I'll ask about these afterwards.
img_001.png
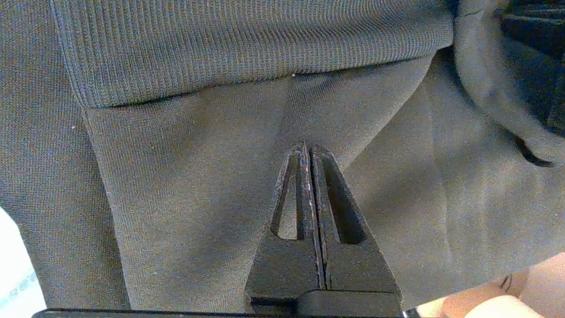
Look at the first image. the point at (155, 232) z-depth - 12 centimeters
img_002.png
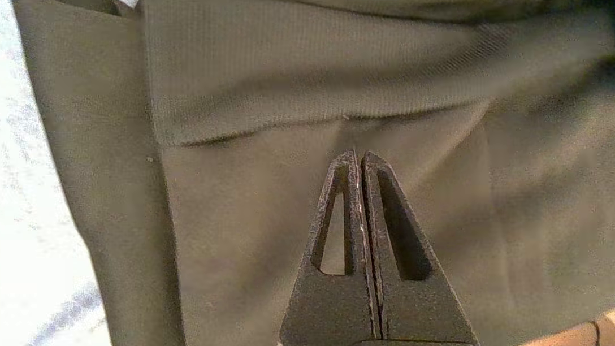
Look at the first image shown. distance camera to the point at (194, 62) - 11 centimeters
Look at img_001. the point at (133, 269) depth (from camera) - 13 centimeters
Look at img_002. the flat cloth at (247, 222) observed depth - 16 centimeters
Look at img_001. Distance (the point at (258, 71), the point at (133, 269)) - 10 centimeters
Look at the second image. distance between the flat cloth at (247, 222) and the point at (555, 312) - 23 centimeters
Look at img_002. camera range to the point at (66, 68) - 15 centimeters
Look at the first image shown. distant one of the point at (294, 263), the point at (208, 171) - The point at (208, 171)
